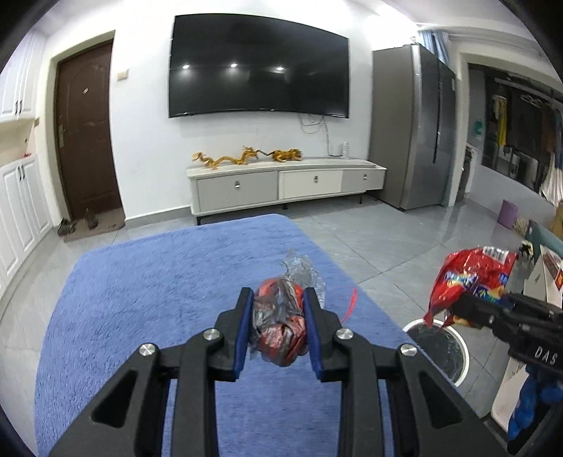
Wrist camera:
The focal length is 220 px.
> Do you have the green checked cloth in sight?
no
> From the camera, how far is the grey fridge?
1.48 metres
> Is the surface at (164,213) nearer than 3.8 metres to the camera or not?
yes
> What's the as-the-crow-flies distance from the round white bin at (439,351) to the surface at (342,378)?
0.67 metres
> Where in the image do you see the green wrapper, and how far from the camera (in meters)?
not found
